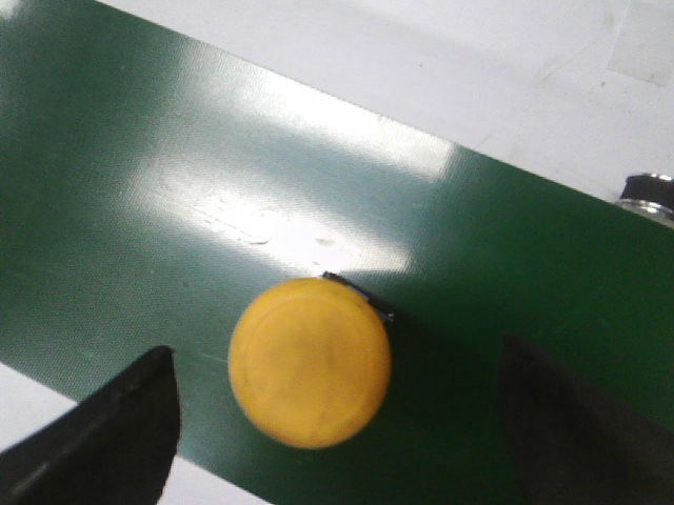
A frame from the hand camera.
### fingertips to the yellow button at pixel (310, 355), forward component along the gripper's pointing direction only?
0.6 cm

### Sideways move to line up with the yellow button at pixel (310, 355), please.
0.8 cm to the left

